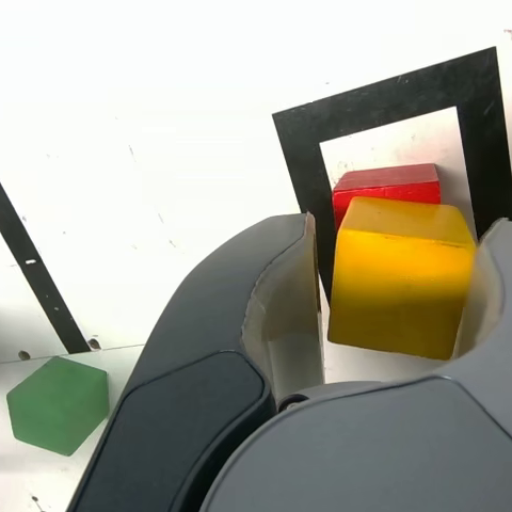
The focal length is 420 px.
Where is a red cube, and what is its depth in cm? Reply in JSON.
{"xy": [386, 184], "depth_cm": 15.9}
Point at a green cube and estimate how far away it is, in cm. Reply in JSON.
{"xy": [60, 403], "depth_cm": 25.2}
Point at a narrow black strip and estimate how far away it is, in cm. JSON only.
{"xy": [25, 257], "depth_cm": 25.9}
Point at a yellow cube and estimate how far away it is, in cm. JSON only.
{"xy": [403, 277], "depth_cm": 12.0}
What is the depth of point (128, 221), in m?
0.23
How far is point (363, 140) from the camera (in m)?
0.19
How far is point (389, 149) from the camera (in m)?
0.19
